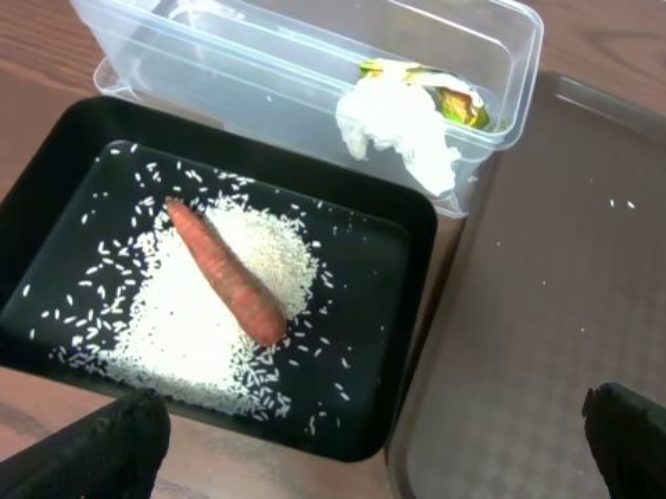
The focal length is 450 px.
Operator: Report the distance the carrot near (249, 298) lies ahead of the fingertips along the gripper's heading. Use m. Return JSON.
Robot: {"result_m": 0.177}
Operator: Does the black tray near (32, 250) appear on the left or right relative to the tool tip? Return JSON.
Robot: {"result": "left"}
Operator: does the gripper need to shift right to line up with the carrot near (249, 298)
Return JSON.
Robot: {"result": false}
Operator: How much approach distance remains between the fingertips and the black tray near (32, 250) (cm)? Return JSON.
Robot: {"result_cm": 20.4}
